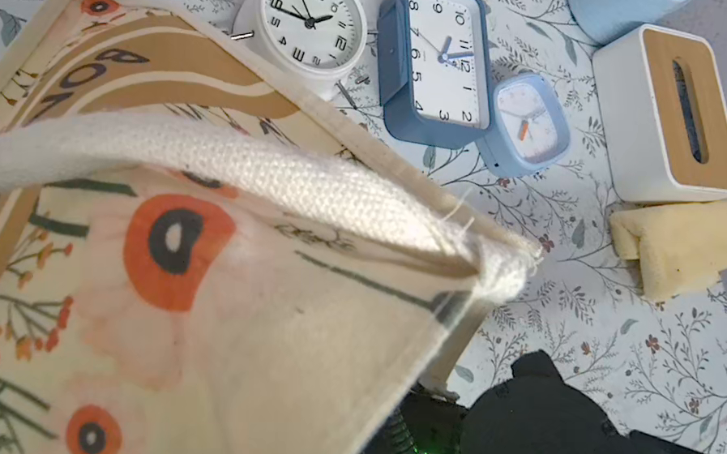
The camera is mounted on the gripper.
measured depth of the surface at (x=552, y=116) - 23 in
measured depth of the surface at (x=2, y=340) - 5 in
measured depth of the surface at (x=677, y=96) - 27 in
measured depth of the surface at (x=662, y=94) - 26 in
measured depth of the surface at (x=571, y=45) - 26 in
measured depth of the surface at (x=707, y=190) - 26 in
